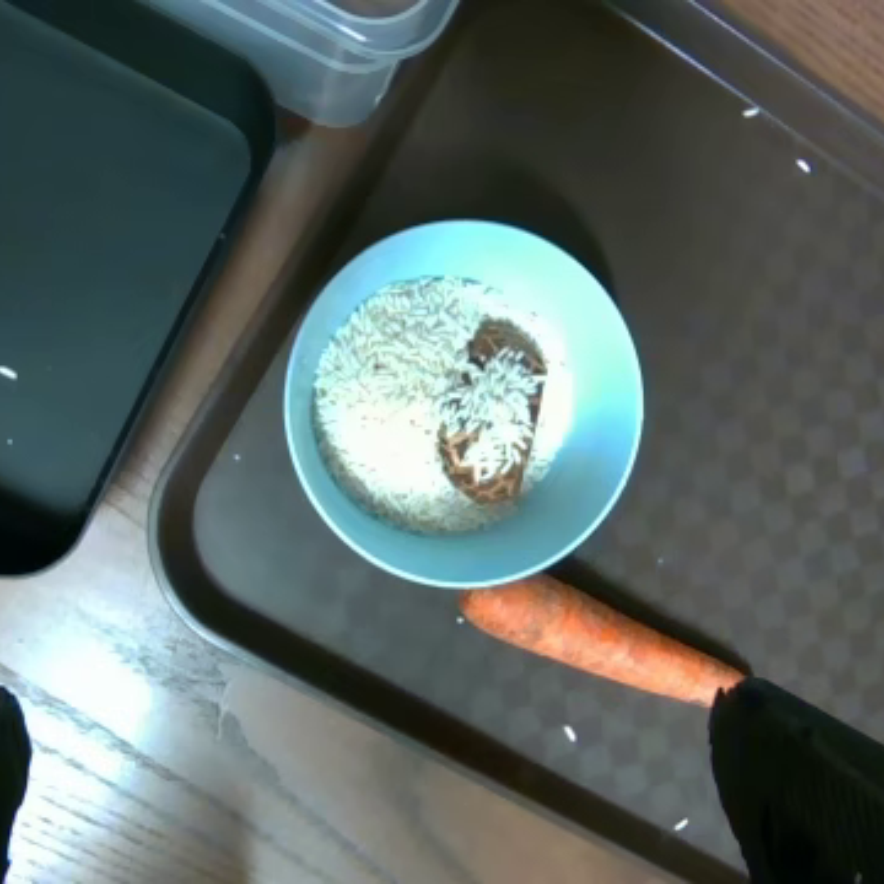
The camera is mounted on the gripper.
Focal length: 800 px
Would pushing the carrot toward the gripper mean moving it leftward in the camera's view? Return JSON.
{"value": "yes"}
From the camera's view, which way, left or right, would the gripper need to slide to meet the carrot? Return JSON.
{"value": "right"}
